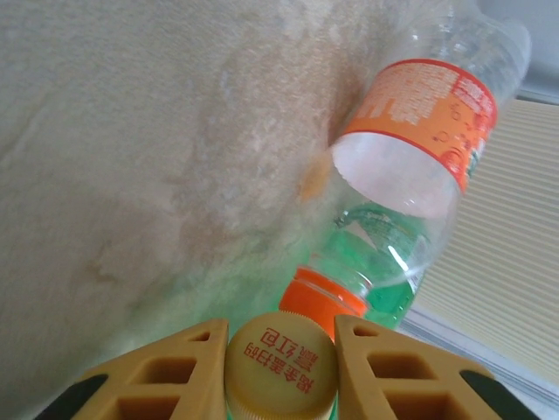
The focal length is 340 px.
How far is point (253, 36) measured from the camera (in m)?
0.085

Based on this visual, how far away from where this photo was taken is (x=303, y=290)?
12.4 cm

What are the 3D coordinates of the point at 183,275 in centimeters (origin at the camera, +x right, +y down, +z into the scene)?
(-2.7, 2.0, 10.0)

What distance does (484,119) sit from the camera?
5.25 inches

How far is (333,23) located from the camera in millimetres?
117

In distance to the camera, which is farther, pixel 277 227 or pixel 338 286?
pixel 277 227

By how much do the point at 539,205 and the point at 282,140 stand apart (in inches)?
8.92

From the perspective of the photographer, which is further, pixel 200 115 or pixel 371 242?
pixel 371 242

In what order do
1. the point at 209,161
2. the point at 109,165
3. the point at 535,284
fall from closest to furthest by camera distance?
the point at 109,165
the point at 209,161
the point at 535,284

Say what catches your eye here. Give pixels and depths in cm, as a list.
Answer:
- yellow-capped bottle (279, 378): 7.7 cm

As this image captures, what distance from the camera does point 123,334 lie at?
0.287 ft

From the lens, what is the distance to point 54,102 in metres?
0.052

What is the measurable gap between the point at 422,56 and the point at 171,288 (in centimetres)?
13.3

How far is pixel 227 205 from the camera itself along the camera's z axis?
0.346 ft

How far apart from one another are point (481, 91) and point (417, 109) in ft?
0.094

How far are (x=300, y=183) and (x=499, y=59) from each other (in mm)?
101

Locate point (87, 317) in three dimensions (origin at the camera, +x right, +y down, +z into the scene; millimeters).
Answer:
(-42, 24, 75)

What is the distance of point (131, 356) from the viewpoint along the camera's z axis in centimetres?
7.0
